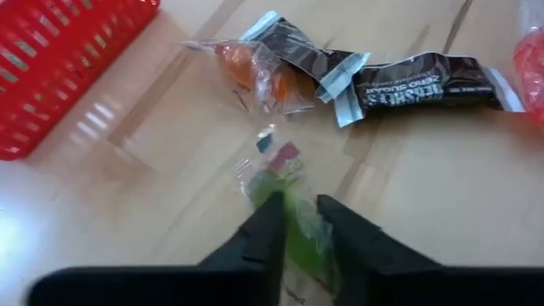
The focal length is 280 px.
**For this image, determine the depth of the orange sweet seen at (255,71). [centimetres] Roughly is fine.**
~13 centimetres

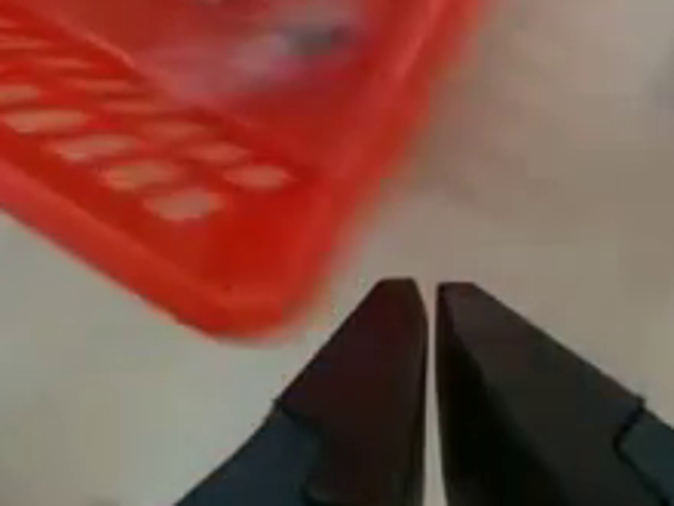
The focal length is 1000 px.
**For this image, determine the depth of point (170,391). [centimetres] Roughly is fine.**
~16 centimetres

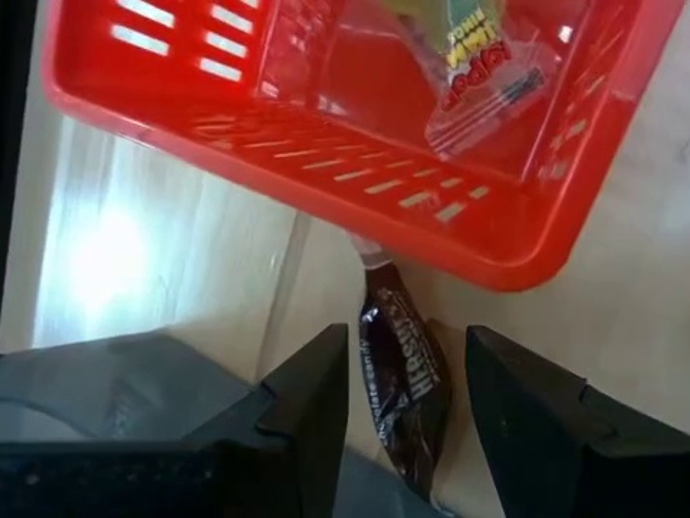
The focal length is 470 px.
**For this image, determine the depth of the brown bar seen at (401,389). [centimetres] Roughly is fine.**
~12 centimetres

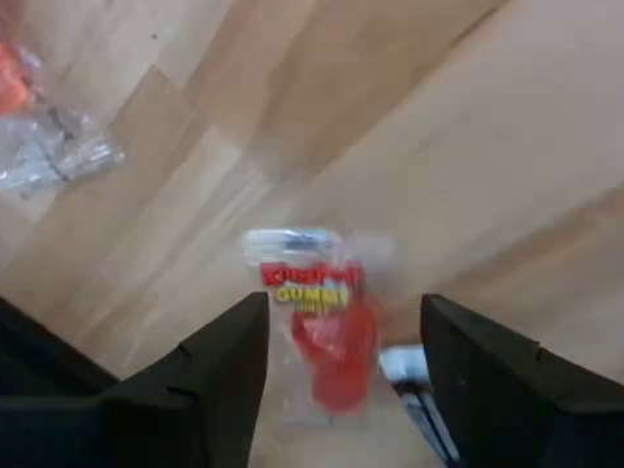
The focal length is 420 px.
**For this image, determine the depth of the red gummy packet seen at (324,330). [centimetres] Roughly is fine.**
~12 centimetres

